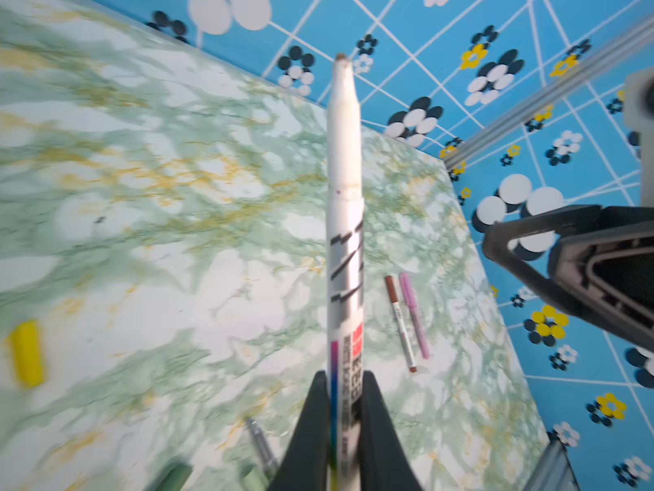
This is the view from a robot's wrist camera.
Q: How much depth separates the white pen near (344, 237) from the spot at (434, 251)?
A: 526 millimeters
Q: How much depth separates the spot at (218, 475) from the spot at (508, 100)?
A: 411 millimeters
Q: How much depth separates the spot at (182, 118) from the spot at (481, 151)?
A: 441 millimeters
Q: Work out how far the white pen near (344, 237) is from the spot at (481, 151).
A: 888 millimeters
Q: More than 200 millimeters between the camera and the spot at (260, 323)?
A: yes
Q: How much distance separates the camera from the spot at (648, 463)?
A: 531 millimeters
